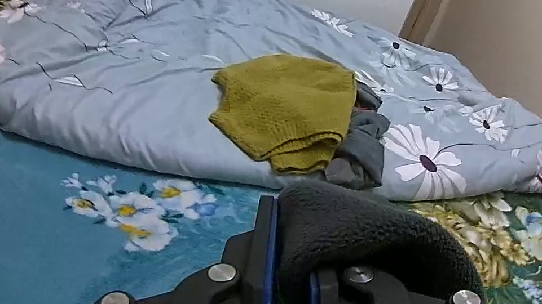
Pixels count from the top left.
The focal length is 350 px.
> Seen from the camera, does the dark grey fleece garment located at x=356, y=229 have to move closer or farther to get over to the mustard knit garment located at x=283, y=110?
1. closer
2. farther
2. farther
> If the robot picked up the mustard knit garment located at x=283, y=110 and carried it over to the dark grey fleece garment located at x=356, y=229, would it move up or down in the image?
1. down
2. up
1. down
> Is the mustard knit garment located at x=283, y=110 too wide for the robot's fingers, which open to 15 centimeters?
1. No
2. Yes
2. Yes
